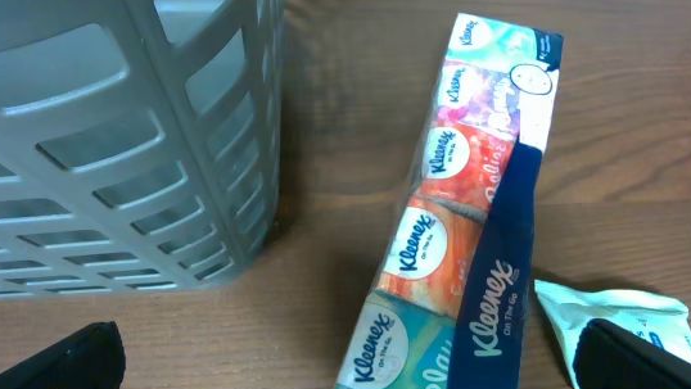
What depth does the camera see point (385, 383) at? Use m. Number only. 0.167
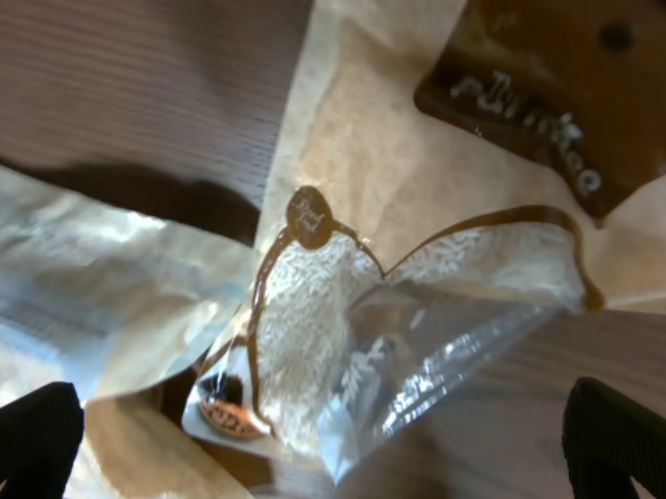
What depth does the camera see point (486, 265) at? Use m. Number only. 0.139
